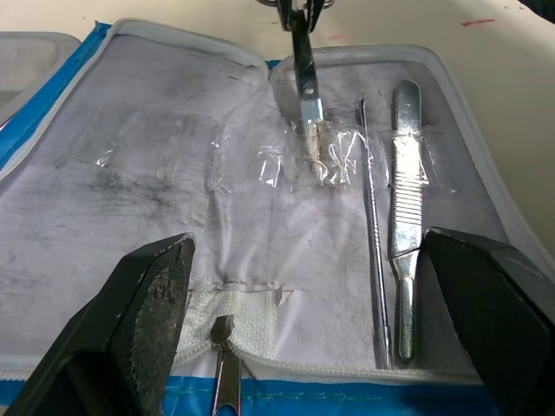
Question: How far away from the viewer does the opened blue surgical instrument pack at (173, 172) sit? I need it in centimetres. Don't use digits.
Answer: twelve centimetres

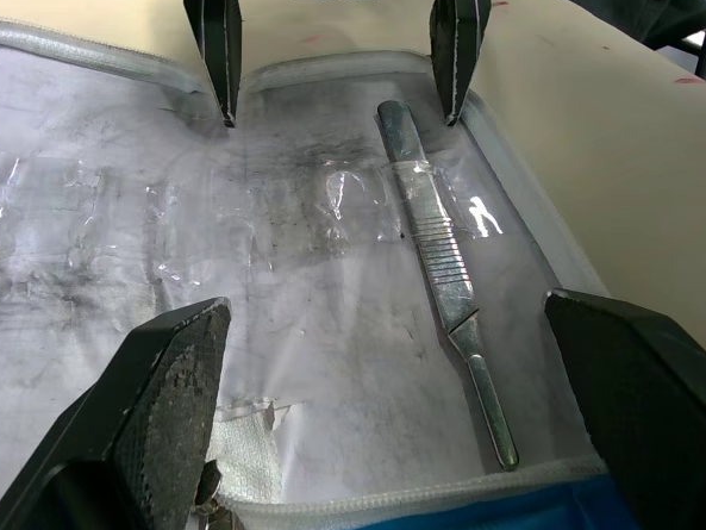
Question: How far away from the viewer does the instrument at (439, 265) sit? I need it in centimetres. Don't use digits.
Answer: eleven centimetres

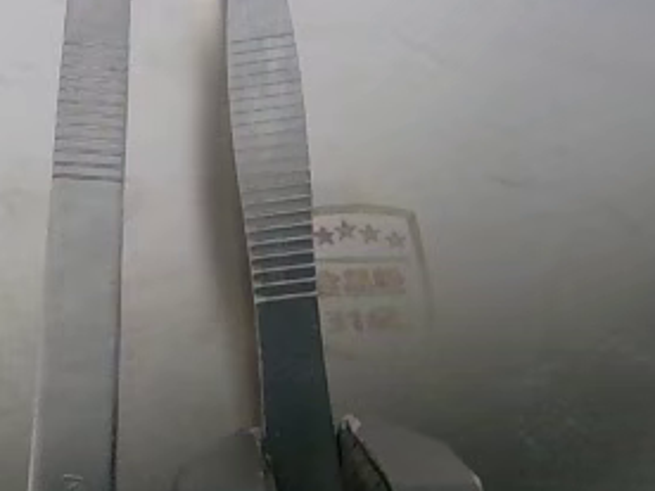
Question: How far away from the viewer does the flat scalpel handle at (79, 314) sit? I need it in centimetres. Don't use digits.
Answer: eleven centimetres

